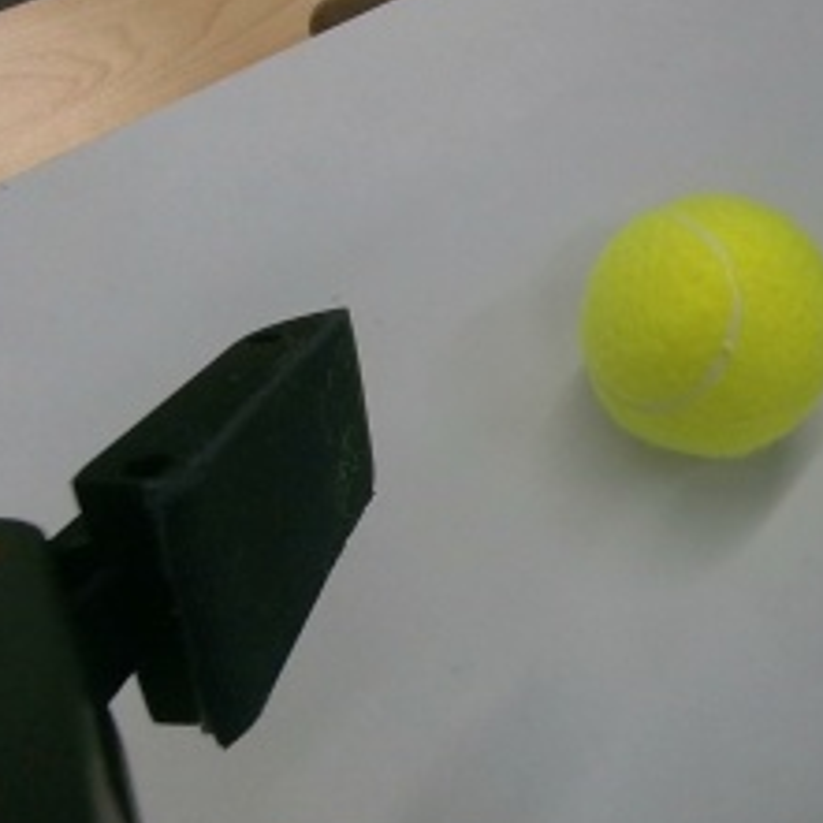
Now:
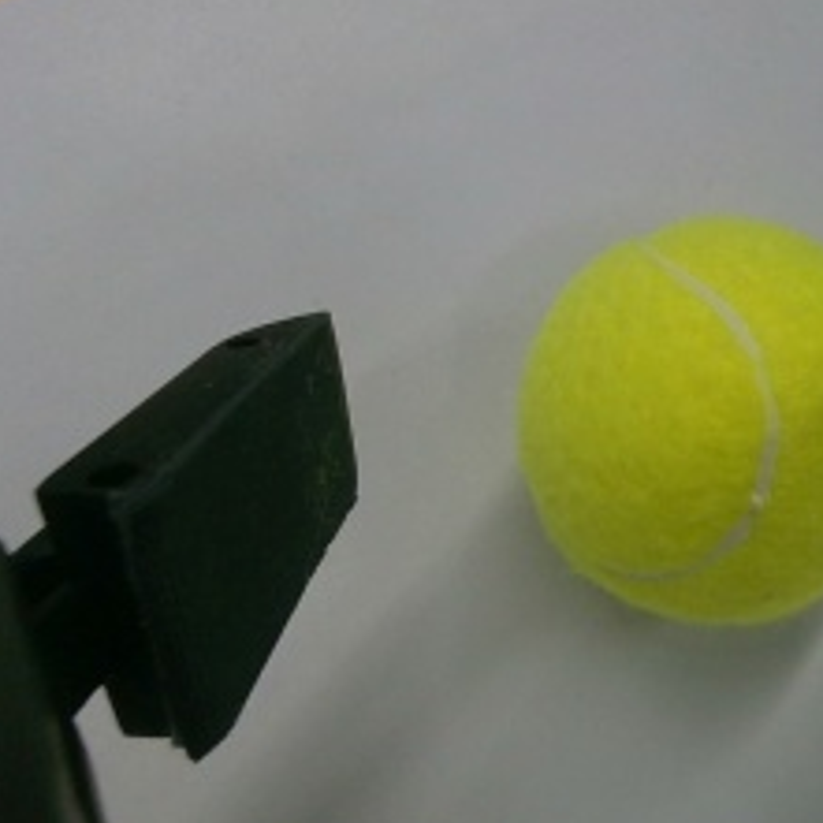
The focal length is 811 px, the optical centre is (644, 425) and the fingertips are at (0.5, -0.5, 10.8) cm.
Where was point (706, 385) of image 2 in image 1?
[698, 277]
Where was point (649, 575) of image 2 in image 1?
[664, 404]
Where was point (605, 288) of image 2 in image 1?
[637, 230]
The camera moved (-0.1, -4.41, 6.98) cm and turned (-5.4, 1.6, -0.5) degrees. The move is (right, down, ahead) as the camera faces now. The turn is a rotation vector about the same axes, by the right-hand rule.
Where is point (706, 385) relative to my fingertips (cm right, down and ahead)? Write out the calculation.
In image 1: (698, 277)
Lens distortion: small
Corrected for the turn = (698, 277) rotated by (5.4, -1.6, 0.5) degrees = (678, 197)
Parallax in y = 197 − 385 = -188 px
Pixels from centre = 197 − 425 = -228 px
Depth = (focal length × move down − pixels from centre × move ahead) / parallax = (811 × (-4.41) − (-228) × 6.98) / (-188) = (-3576.51 − (-1591.44)) / (-188) = -1985.07 / (-188) = 10.6 cm
Right of the camera = (x − centre x) × depth / focal length = (706 − 644) × 10.6 / 811 = 0.8 cm
Down from the camera = (y − centre y) × depth / focal length = (385 − 425) × 10.6 / 811 = -0.5 cm
Offset = (right, down, depth) − fingertips = (0.8, -0.5, 10.6) − (0.5, -0.5, 10.8) = (0.3, 0.0, -0.2) cm
Between the fingers? yes
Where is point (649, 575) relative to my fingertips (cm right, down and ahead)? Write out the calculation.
In image 1: (664, 404)
Lens distortion: small
Corrected for the turn = (664, 404) rotated by (5.4, -1.6, 0.5) degrees = (642, 327)
Parallax in y = 327 − 575 = -248 px
Pixels from centre = 327 − 425 = -98 px
Depth = (focal length × move down − pixels from centre × move ahead) / parallax = (811 × (-4.41) − (-98) × 6.98) / (-248) = (-3576.51 − (-684.04)) / (-248) = -2892.47 / (-248) = 11.7 cm
Right of the camera = (x − centre x) × depth / focal length = (649 − 644) × 11.7 / 811 = 0.1 cm
Down from the camera = (y − centre y) × depth / focal length = (575 − 425) × 11.7 / 811 = 2.2 cm
Offset = (right, down, depth) − fingertips = (0.1, 2.2, 11.7) − (0.5, -0.5, 10.8) = (-0.4, 2.7, 0.9) cm
Between the fingers? no
